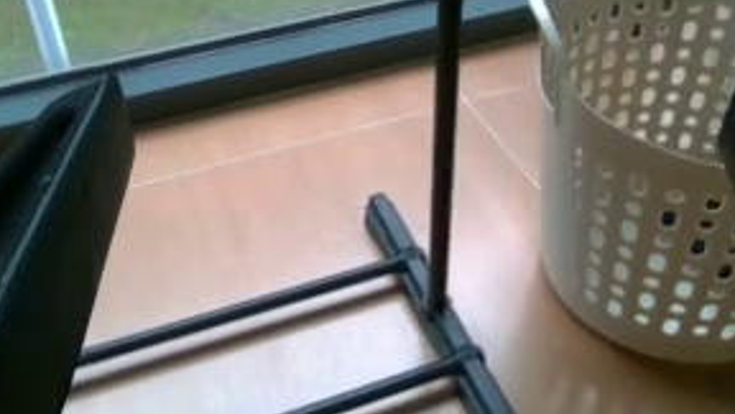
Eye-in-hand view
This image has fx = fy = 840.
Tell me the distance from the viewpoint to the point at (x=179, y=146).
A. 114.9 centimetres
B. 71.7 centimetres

A

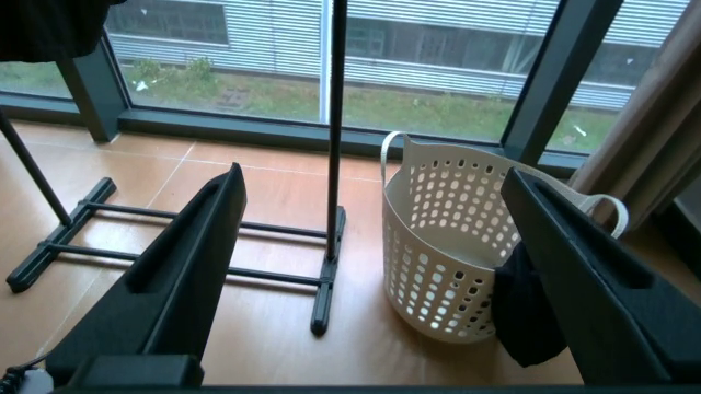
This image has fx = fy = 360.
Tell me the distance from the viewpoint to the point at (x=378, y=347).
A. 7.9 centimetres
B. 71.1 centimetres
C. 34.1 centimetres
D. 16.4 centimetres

B

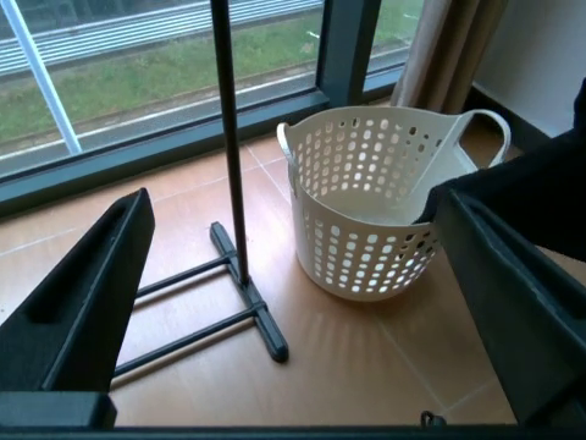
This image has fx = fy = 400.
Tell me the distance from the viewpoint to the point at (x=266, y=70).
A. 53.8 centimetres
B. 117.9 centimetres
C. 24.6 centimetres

B

